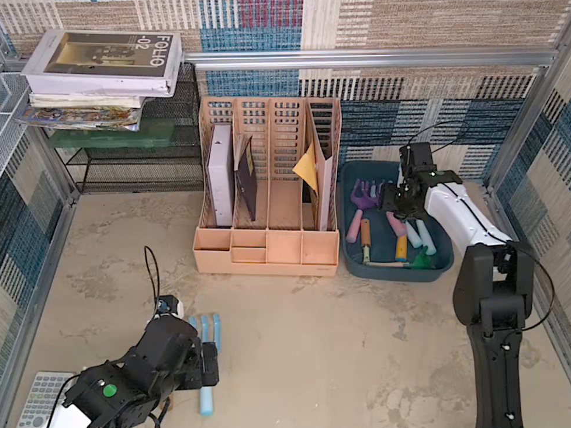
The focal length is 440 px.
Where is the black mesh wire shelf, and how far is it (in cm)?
(165, 146), 96.3 cm
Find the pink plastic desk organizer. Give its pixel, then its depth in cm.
(271, 166), 119.8 cm
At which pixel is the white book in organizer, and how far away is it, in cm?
(221, 164), 98.4 cm
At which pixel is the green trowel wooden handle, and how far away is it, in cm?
(364, 226), 111.9 cm
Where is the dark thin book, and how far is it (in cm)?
(247, 172), 114.1 cm
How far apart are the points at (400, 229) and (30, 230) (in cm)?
90.2
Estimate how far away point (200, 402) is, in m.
0.856
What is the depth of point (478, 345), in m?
0.661
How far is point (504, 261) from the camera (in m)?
0.675
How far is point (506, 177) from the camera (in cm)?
121.7
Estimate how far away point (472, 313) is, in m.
0.648
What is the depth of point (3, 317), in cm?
95.7
